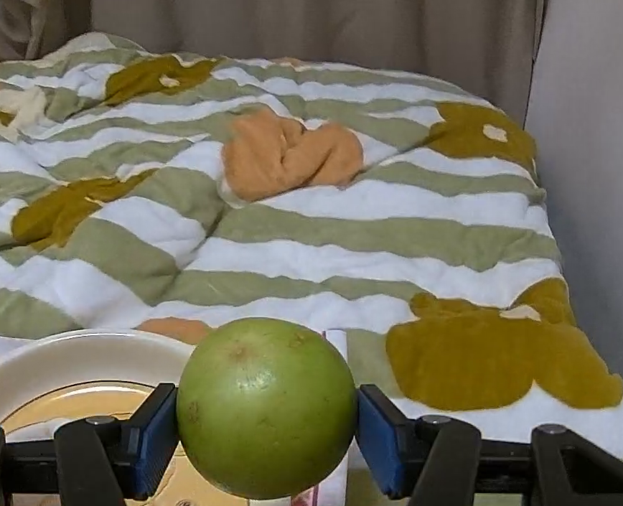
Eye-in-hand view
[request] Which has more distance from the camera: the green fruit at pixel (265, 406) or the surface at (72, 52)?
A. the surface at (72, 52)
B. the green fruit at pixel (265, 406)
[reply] A. the surface at (72, 52)
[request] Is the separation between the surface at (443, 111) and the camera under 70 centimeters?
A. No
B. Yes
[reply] A. No
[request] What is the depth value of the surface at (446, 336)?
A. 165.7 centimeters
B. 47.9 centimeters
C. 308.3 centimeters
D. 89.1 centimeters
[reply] B. 47.9 centimeters
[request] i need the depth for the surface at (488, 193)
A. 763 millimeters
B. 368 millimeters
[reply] A. 763 millimeters
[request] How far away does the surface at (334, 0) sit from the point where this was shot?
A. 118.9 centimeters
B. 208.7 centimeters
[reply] A. 118.9 centimeters
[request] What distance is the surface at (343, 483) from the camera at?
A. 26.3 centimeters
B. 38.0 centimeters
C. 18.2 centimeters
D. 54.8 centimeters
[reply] A. 26.3 centimeters
